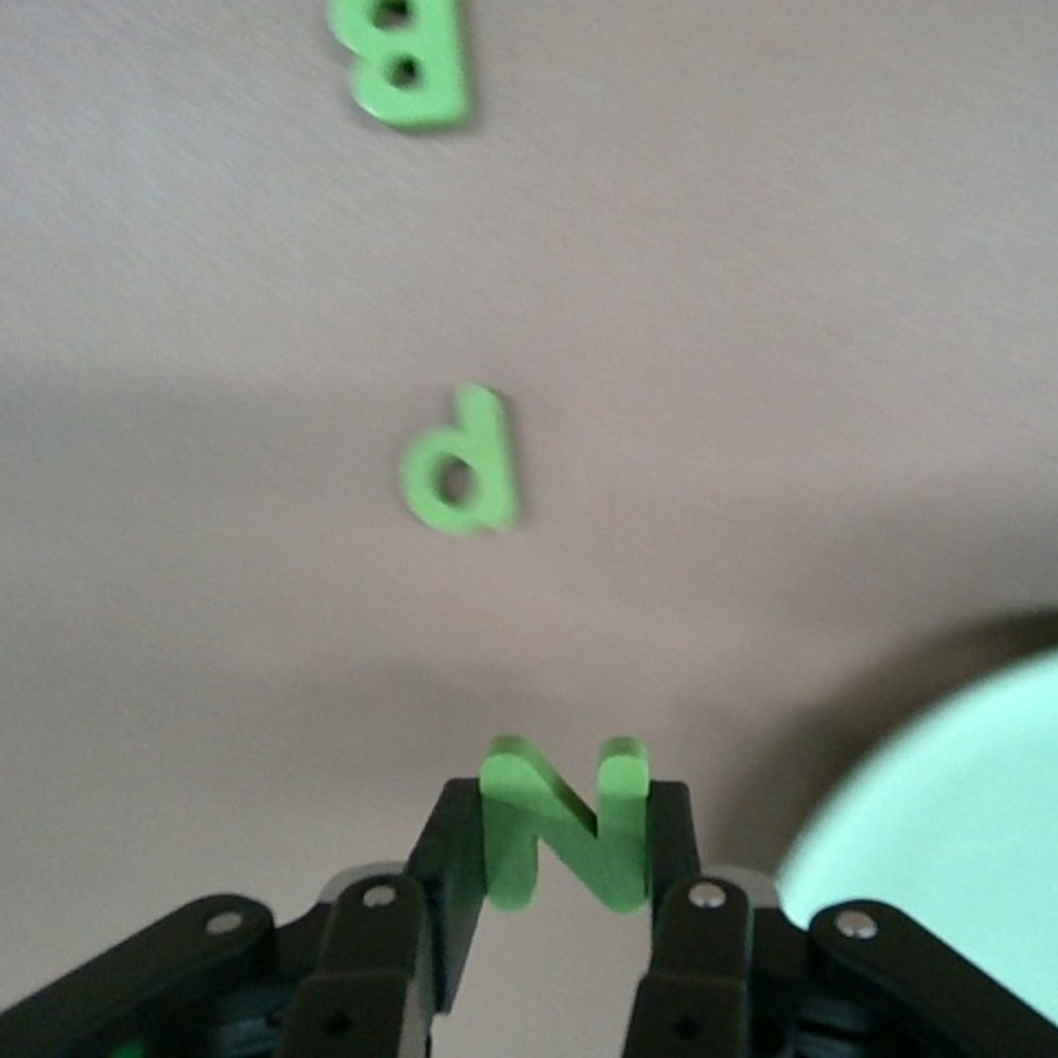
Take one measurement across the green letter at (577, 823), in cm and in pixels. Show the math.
Actual span: about 2.8 cm
Edges: (485, 822), (645, 825)
Span in the image = sqrt((645 - 485)^2 + (825 - 822)^2) = 160 px
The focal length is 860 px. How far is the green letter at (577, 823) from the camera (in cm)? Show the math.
Distance from the camera = focal length * actual span / span in the image = 860 * 2.8 / 160 = 15.1 cm
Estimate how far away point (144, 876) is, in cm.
22.8
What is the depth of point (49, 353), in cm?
19.9
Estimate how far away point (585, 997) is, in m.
0.234
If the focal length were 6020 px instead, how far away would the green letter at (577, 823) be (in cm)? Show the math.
Distance from the camera = focal length * actual span / span in the image = 6020 * 2.8 / 160 = 105.3 cm
